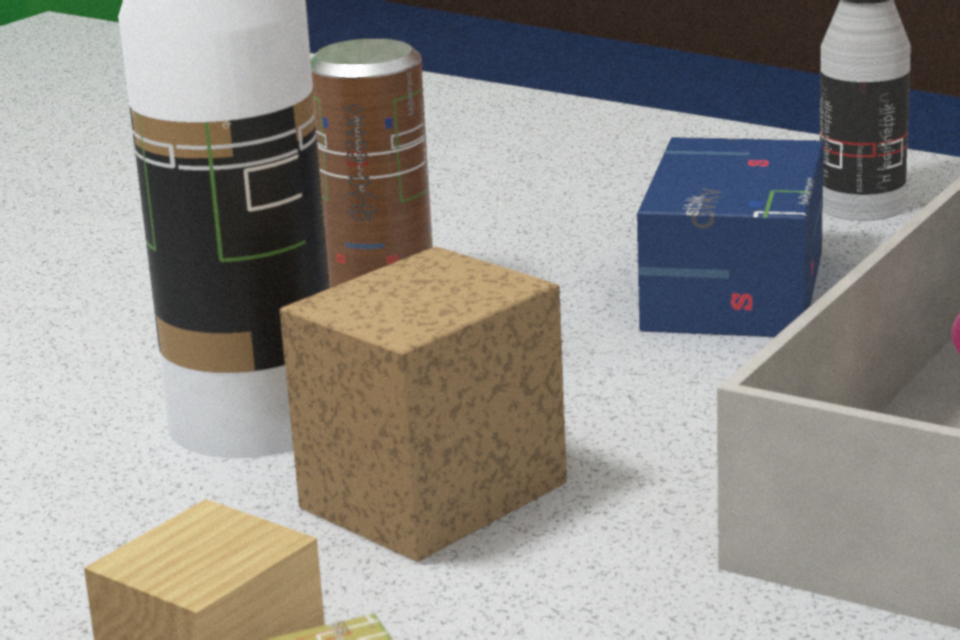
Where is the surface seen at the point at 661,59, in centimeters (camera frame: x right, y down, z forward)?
(33.7, -48.4, 388.6)

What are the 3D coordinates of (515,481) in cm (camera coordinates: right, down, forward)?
(1.4, 6.4, 83.0)

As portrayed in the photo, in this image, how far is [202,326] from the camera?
86.9cm

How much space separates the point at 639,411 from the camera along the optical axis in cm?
91.4

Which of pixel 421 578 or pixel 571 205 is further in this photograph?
pixel 571 205

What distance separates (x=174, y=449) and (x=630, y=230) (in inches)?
12.65

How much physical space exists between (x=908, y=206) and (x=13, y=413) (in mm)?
492

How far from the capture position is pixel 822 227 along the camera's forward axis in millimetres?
1110

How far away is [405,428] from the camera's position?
77.9 cm

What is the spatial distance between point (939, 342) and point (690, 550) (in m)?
0.211

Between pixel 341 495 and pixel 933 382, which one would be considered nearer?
pixel 341 495

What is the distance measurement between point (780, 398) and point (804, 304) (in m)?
0.233

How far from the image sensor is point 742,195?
98.3cm

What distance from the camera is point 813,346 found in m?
0.815

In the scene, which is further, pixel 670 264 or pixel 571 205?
pixel 571 205

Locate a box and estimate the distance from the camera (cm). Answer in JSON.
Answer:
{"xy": [730, 236], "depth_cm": 96.4}

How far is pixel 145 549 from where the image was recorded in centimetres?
72.4

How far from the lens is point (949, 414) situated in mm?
889
